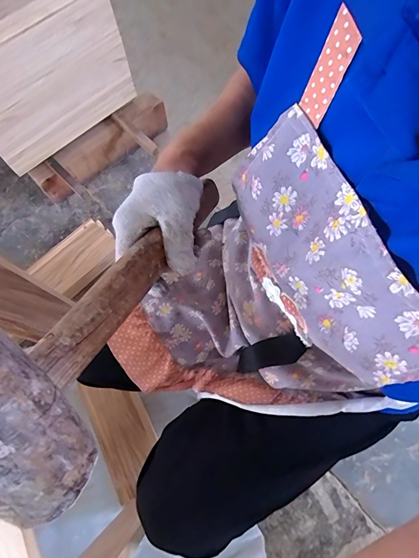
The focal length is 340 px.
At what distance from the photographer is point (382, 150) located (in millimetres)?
185

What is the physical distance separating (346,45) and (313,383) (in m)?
0.327

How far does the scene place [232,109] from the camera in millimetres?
355

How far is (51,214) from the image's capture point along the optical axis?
959mm

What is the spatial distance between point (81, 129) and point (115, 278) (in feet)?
2.653

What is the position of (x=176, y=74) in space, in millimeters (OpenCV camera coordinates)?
(-111, -694, 1151)

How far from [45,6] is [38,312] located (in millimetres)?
598

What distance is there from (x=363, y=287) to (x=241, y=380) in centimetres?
28.1

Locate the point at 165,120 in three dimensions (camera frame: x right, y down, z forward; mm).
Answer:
(-134, -486, 1040)

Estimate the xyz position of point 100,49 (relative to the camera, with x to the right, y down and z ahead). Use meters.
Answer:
(-0.255, -0.534, 0.792)

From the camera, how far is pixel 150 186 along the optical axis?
0.989 feet

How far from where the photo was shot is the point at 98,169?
3.225 feet

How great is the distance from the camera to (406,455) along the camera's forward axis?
0.736 meters

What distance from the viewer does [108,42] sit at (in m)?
0.796

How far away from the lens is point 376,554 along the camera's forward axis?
0.244 meters

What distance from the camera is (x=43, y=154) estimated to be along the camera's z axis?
2.830 ft

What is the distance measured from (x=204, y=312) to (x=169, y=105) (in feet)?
2.976

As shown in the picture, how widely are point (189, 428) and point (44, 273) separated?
60.2 cm

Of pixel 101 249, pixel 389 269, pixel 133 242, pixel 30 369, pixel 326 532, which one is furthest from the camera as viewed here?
pixel 101 249

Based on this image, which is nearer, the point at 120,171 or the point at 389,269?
the point at 389,269

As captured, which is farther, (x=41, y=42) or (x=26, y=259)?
(x=26, y=259)

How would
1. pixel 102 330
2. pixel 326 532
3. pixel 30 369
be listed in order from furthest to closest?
1. pixel 326 532
2. pixel 102 330
3. pixel 30 369

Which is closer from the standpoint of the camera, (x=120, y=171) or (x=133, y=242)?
(x=133, y=242)
